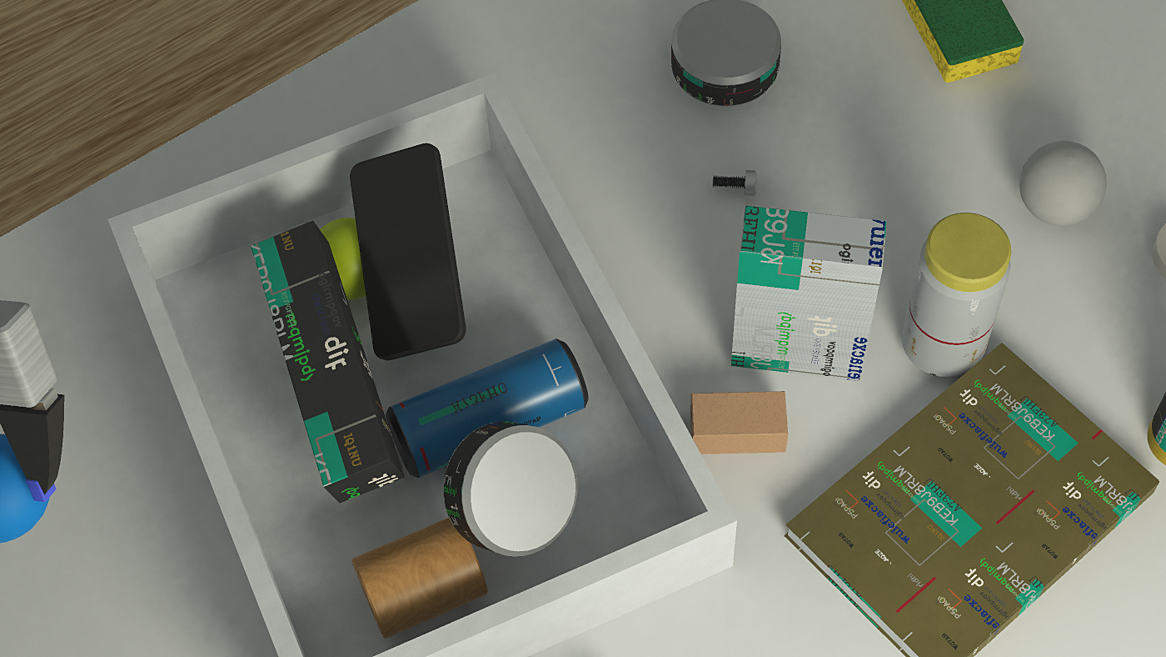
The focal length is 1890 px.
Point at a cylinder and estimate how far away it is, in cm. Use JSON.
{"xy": [419, 577], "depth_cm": 122.3}
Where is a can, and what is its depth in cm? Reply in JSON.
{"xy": [725, 52], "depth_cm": 145.6}
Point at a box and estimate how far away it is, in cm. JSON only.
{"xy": [806, 292], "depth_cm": 125.5}
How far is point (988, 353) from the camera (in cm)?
135.7
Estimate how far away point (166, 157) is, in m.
1.466
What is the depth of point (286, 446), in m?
1.334
